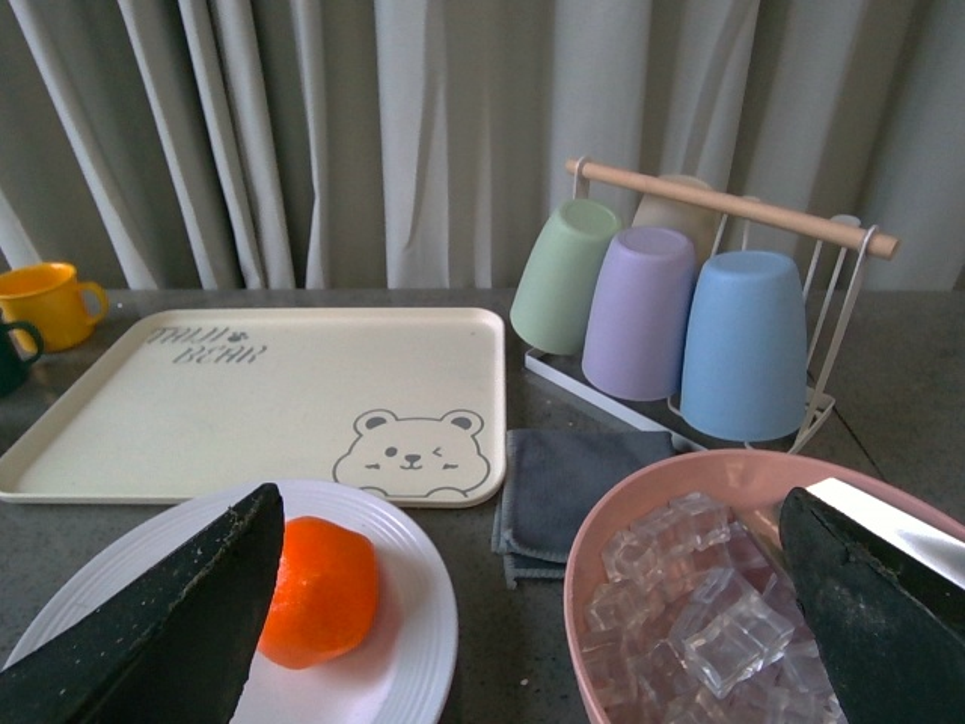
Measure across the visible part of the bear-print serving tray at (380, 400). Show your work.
Physical size ≈ 38.3 cm
Opposite edges: (50, 407), (504, 407)
Size in pixels = 504 - 50 = 454 px
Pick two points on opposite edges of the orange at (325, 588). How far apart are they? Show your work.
Physical size ≈ 6.7 cm
Opposite edges: (308, 666), (340, 526)
Size in pixels = √((340 - 308)² + (666 - 526)²) = 144 px
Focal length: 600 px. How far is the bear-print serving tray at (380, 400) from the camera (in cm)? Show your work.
Distance = focal length · physical size / size in pixels = 600 · 38.3 / 454 = 50.6 cm
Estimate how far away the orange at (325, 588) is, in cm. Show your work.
Distance = focal length · physical size / size in pixels = 600 · 6.7 / 144 = 27.9 cm
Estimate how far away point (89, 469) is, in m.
0.452
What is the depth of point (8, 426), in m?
0.499
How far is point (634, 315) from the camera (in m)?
0.393
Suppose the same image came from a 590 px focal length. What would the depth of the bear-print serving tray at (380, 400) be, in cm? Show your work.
Distance = focal length · physical size / size in pixels = 590 · 38.3 / 454 = 49.8 cm
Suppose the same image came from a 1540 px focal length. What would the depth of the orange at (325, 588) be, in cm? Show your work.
Distance = focal length · physical size / size in pixels = 1540 · 6.7 / 144 = 71.7 cm
